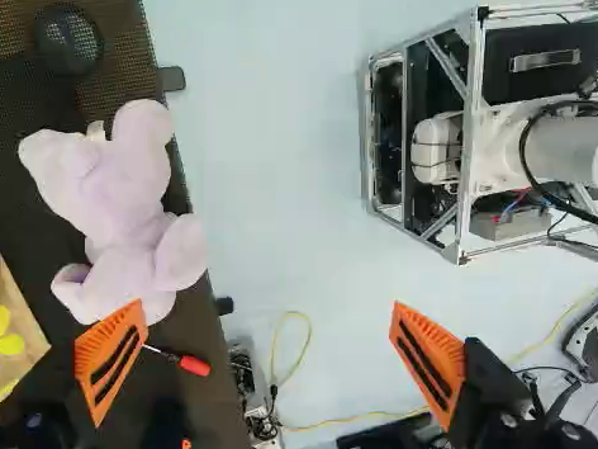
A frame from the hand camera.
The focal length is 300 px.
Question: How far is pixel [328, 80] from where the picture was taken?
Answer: Pixel [328, 80] sits 45.4 inches from the camera.

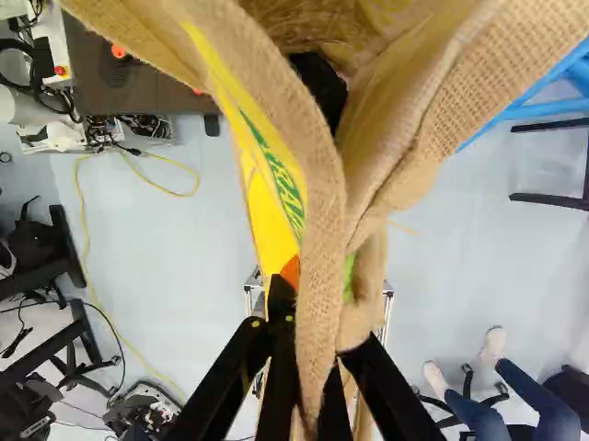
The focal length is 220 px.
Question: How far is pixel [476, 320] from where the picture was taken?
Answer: Pixel [476, 320] sits 56.4 inches from the camera.

